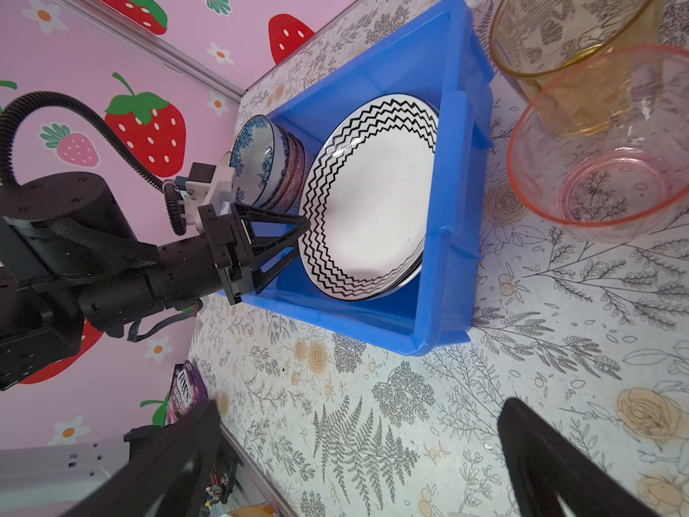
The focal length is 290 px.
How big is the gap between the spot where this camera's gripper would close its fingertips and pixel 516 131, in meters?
0.165

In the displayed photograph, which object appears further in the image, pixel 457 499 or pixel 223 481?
pixel 223 481

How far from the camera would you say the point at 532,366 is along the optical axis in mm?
214

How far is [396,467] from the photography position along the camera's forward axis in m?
0.285

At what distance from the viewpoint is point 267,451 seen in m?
0.446

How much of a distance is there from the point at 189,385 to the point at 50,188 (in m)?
0.553

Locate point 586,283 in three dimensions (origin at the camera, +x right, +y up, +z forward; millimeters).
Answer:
(173, -17, 198)

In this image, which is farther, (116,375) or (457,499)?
(116,375)

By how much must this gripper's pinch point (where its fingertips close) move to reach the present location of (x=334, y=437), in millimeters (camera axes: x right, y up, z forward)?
(-15, -151, 257)

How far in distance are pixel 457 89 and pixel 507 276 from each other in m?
0.144

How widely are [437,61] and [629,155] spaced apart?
0.162 meters

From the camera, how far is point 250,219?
0.990 ft

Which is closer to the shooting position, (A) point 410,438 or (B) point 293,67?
(A) point 410,438

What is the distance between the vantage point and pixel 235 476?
0.496m

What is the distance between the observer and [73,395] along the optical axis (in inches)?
26.88

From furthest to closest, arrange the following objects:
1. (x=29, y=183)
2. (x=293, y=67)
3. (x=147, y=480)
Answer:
(x=293, y=67) → (x=29, y=183) → (x=147, y=480)

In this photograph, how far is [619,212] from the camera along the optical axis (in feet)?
0.626

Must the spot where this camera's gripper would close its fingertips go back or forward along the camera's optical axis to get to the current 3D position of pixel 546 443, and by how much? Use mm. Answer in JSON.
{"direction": "back", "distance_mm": 25}

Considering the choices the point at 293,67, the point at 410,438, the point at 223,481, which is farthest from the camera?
the point at 293,67

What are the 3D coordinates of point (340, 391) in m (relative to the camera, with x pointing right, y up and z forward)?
(-0.004, -0.151, 0.357)

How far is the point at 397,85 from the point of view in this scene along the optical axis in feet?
0.947

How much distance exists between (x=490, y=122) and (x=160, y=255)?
328 mm

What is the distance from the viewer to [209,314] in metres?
0.710

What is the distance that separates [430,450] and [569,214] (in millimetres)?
220

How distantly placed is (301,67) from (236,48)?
232mm

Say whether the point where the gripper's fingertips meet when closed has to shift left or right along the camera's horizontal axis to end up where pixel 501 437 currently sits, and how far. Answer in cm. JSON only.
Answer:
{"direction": "right", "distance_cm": 4.8}

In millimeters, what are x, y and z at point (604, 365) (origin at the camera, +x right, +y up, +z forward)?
(173, -66, 184)
